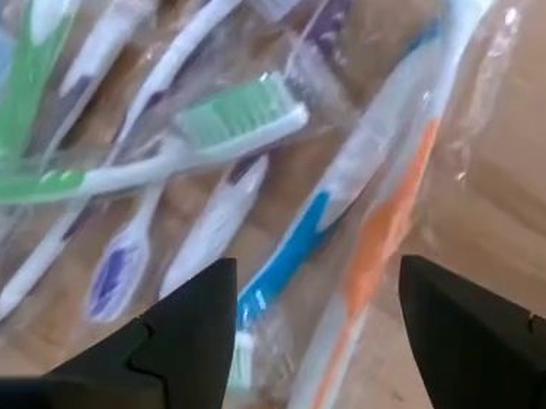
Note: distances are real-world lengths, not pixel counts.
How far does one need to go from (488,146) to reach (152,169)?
0.321ft

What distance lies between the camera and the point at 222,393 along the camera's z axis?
9.1 centimetres

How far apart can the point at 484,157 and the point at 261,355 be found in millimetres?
91

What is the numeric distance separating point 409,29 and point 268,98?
0.044 m

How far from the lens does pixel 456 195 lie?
0.131m

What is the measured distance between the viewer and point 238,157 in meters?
0.137

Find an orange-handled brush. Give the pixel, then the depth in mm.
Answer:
(367,272), 138 mm

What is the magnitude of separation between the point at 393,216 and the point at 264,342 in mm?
58

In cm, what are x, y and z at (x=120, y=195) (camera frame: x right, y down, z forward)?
(-4.9, -0.3, 15.3)

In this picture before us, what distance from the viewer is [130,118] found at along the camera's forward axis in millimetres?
145

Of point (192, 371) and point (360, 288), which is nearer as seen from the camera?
point (192, 371)

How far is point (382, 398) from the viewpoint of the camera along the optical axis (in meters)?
0.144

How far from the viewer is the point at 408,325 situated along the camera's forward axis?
0.327 ft

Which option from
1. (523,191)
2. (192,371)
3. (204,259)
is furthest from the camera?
(204,259)

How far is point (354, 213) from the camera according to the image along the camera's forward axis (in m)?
0.139

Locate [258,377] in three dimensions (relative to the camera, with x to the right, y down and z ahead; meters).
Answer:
(-0.005, 0.056, 0.154)

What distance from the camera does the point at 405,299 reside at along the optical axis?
0.334ft

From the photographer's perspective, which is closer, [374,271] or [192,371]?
[192,371]
